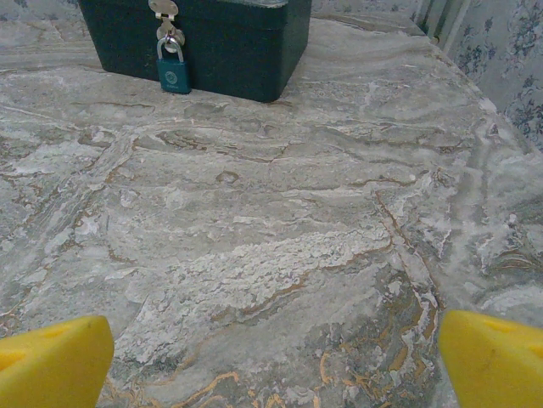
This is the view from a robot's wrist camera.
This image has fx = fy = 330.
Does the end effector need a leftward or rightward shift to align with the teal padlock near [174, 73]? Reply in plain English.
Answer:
The side of the gripper that the teal padlock near [174, 73] is on is the left.
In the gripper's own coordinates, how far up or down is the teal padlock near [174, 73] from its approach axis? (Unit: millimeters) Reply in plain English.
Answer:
The gripper's vertical error to the teal padlock near [174, 73], expressed in its own frame, is 54 mm up.
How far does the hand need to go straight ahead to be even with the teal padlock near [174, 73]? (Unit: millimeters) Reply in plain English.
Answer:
The approach-axis offset between the TCP and the teal padlock near [174, 73] is 215 mm.
